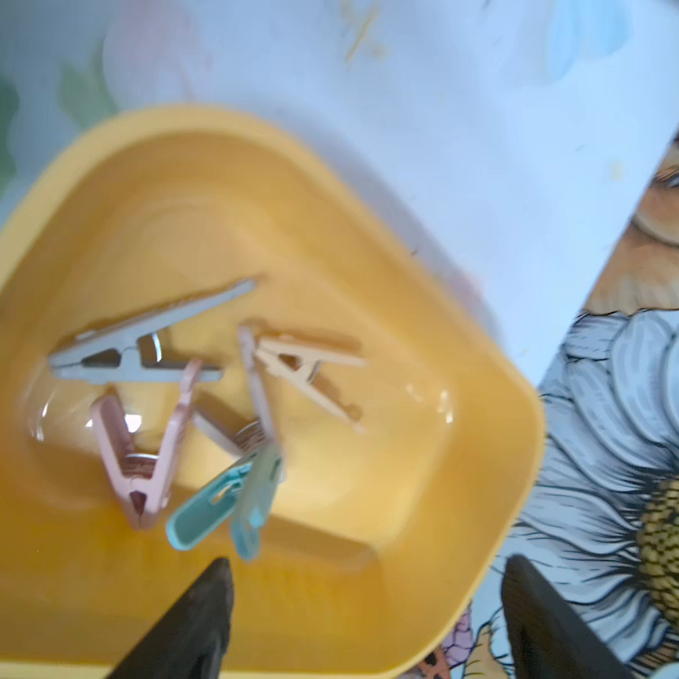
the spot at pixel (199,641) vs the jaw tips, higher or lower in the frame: lower
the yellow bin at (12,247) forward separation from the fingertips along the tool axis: 22 mm
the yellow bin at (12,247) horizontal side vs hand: left
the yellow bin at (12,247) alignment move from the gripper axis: left by 80 mm, up by 70 mm
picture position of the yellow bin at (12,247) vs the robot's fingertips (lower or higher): higher
